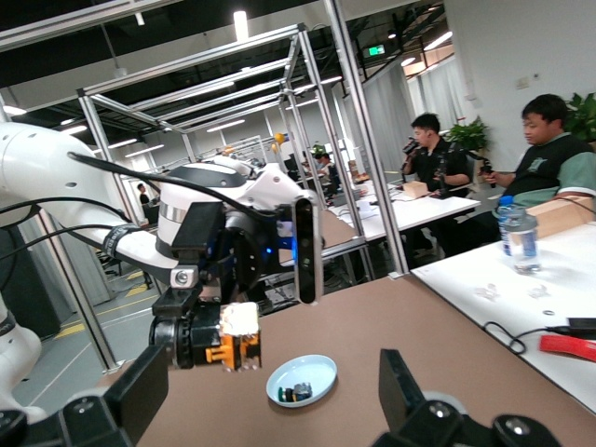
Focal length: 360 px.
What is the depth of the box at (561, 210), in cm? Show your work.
Actual size ≈ 11.3 cm
Opposite edges: (558, 200), (567, 228)
Apparent size = √((567 − 558)² + (228 − 200)²) = 29 px
Distance = focal length × actual size / apparent size = 360 × 11.3 / 29 = 140.3 cm
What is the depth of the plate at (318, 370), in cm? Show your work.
Actual size ≈ 18.3 cm
Opposite edges: (268, 394), (337, 367)
Apparent size = √((337 − 268)² + (394 − 367)²) = 74 px
Distance = focal length × actual size / apparent size = 360 × 18.3 / 74 = 89.0 cm
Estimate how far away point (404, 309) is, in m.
1.123
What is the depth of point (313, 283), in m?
0.361
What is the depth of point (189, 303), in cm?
32.7
